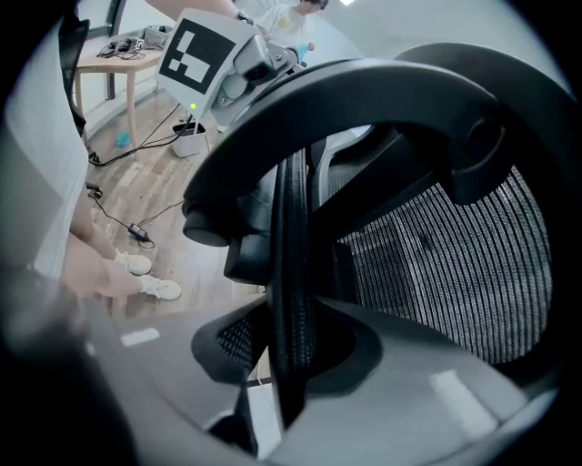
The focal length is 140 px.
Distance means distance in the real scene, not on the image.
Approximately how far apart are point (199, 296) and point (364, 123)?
104.7 cm

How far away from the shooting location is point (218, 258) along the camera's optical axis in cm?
91.1

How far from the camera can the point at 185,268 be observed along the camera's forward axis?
749 millimetres

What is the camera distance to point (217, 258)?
0.91 metres

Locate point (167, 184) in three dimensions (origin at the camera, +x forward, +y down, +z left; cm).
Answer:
(84.4, -37.4, 99.8)

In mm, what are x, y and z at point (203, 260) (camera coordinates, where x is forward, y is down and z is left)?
(841, 207, 614)

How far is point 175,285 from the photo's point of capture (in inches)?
26.61

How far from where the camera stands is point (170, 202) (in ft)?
2.70

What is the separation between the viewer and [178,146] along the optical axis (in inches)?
34.57

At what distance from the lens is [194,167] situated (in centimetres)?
103.1

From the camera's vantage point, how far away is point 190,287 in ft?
2.38

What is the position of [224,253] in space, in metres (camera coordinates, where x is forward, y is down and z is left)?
(0.950, 0.168, 0.504)

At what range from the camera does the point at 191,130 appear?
94.2 centimetres
